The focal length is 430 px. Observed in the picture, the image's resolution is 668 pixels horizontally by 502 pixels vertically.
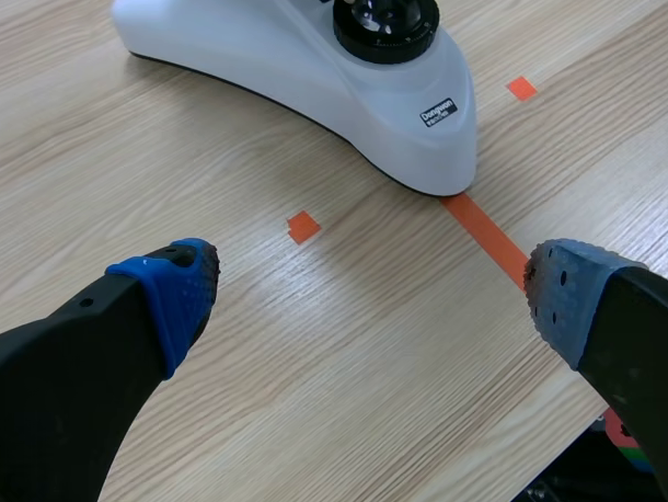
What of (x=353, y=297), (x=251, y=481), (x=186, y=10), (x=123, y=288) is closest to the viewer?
(x=123, y=288)

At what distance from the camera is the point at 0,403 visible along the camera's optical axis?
0.06 m

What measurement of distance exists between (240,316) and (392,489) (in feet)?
0.44

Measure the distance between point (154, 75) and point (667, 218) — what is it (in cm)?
40.4

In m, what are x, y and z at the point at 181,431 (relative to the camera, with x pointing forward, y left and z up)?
(0.245, 0.088, -0.104)

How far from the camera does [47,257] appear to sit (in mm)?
287

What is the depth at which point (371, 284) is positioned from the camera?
28.1 cm

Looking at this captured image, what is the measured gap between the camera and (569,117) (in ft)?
1.11

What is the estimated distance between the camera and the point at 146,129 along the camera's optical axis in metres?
0.33

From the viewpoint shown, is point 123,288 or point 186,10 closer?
point 123,288

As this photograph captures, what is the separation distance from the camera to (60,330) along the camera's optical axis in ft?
0.23

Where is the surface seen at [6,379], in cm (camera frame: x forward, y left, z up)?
(6.0, 4.6, -1.8)

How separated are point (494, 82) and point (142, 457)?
367 millimetres

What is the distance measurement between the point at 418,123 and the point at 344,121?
1.99 inches

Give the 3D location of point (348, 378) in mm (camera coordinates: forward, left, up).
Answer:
(257, -9, -77)

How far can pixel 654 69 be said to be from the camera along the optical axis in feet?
1.18

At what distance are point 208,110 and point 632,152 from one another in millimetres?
327

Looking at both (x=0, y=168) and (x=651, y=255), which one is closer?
(x=651, y=255)

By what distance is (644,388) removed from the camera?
0.08m

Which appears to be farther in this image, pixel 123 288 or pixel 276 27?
pixel 276 27

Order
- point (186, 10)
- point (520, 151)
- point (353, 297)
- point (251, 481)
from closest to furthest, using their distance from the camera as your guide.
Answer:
point (251, 481) < point (353, 297) < point (186, 10) < point (520, 151)

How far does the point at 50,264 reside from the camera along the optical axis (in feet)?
0.93
